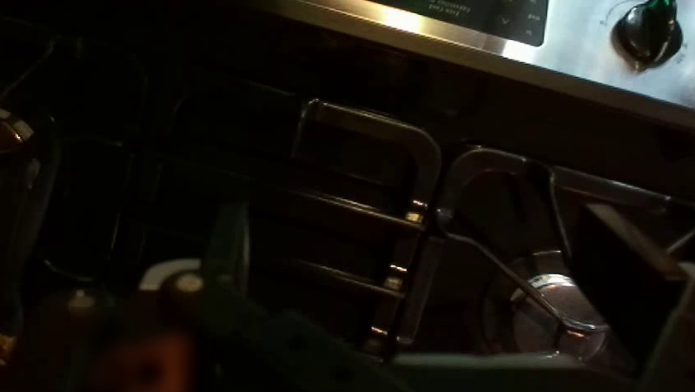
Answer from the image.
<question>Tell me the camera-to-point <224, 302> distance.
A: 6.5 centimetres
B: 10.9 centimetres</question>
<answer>B</answer>
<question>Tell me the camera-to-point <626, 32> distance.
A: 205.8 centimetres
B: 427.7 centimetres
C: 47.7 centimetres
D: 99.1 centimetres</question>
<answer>C</answer>
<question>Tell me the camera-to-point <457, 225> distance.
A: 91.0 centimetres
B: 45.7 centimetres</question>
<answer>B</answer>
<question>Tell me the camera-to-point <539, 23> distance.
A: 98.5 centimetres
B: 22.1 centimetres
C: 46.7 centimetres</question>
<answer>C</answer>
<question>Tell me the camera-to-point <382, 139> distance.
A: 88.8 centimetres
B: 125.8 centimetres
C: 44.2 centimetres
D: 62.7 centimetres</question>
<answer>C</answer>
